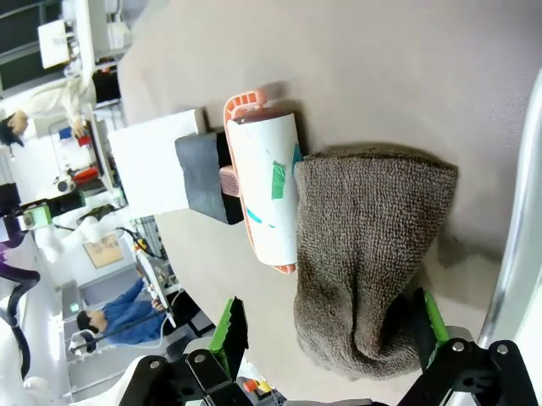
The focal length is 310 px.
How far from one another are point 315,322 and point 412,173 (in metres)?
0.105

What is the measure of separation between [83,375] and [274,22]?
4.692 m

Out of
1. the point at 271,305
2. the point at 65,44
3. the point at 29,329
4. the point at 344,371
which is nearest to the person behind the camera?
the point at 344,371

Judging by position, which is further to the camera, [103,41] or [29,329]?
[29,329]

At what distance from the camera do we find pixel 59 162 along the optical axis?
15.010 feet

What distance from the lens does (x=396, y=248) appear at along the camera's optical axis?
12.0cm

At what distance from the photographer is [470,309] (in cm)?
13.2

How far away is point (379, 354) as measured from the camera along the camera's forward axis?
0.147m

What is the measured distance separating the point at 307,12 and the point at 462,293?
0.176m

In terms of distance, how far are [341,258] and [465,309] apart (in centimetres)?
7.5

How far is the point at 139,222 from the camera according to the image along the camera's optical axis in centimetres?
193.9

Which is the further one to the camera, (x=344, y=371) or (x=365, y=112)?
(x=344, y=371)

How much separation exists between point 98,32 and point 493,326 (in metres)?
1.607

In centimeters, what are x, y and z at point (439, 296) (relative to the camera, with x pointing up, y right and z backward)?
(-4.6, 9.5, -14.8)

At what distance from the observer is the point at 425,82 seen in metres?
0.116

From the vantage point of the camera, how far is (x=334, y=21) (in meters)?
0.140

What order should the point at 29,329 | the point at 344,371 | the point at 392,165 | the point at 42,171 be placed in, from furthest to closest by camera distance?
the point at 42,171 > the point at 29,329 > the point at 344,371 > the point at 392,165

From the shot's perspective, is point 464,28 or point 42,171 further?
point 42,171

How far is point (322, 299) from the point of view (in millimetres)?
172

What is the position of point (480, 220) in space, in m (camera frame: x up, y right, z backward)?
(-0.004, 0.096, -0.116)

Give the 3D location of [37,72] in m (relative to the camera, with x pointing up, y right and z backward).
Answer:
(2.591, -4.226, -4.162)

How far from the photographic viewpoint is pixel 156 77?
0.399m

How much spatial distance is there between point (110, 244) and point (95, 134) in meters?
1.364
